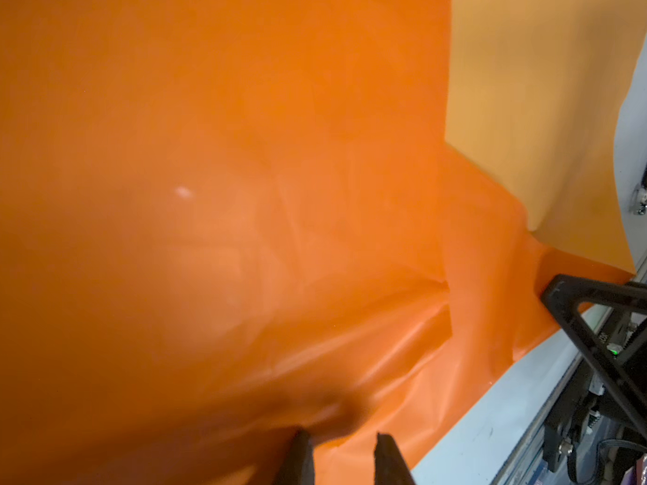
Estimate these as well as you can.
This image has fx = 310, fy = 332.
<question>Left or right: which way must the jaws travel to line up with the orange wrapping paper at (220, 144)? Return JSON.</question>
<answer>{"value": "left"}</answer>
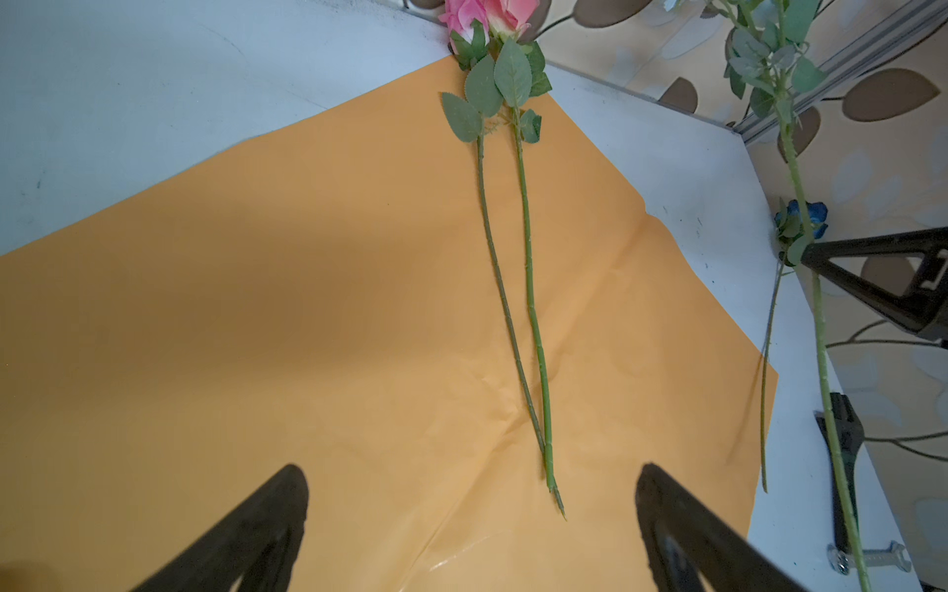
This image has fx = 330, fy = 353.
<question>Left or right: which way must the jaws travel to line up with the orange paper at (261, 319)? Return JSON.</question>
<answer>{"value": "left"}</answer>
